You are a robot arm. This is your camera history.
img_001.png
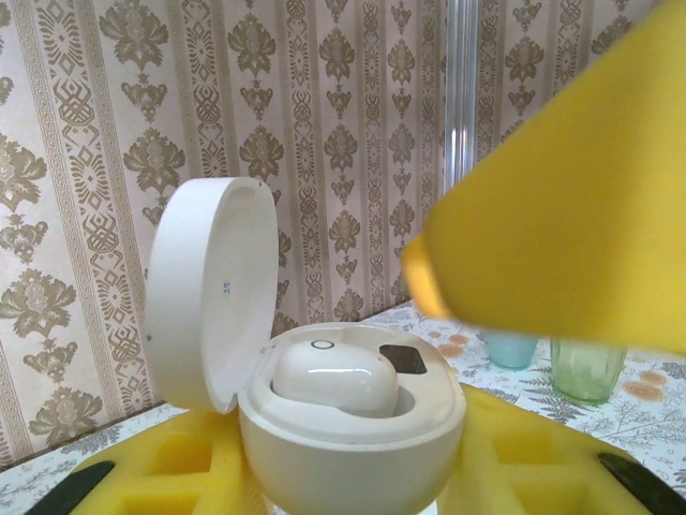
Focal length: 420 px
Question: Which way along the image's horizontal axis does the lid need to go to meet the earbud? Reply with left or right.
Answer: right

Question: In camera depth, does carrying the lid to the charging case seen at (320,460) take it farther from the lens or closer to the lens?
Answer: closer

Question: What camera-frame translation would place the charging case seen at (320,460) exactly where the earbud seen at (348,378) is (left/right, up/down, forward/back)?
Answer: 0.4 centimeters to the right / 0.9 centimeters up / 0.9 centimeters forward

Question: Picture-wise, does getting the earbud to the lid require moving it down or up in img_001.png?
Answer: up

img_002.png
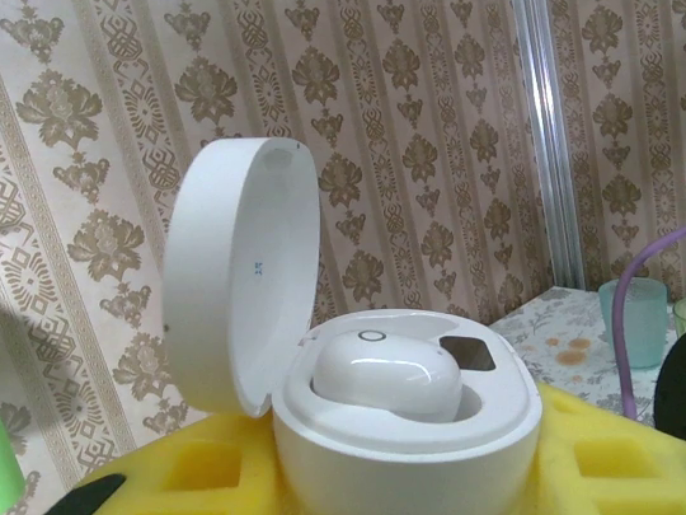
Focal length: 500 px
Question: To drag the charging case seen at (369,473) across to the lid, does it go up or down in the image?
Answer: up

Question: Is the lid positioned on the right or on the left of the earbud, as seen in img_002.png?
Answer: left

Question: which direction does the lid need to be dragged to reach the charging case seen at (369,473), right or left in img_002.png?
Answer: right

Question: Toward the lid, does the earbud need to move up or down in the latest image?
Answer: up

